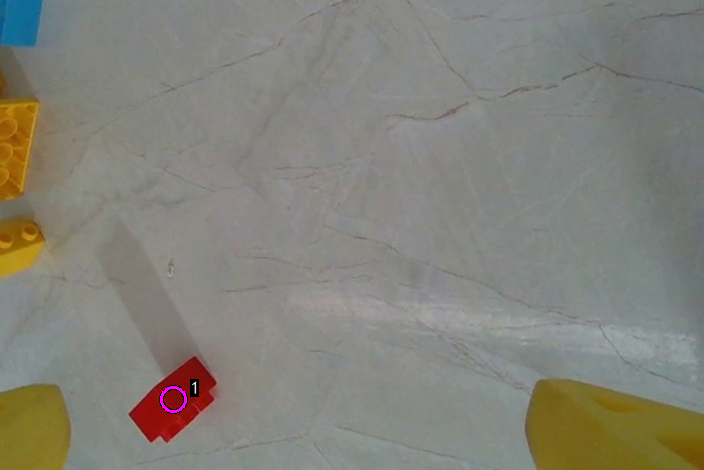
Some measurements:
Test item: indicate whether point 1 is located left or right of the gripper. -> left
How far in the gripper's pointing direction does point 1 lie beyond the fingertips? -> 11.7 cm
